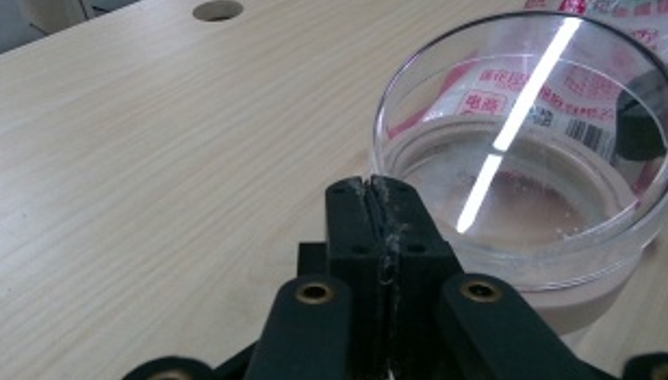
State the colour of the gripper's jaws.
Black.

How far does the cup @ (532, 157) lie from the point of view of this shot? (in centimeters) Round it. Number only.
15

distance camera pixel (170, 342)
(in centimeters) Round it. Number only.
21

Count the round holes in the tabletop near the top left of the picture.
One.

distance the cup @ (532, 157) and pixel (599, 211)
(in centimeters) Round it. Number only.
3

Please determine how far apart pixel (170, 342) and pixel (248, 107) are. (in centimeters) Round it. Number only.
18

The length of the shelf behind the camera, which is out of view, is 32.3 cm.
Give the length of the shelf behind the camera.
The shelf behind the camera is 32.3 cm long.

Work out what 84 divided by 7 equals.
84 divided by 7 equals 12.

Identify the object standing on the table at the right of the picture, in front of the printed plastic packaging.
It is a clear, round, open-topped container, like a glass or cup.

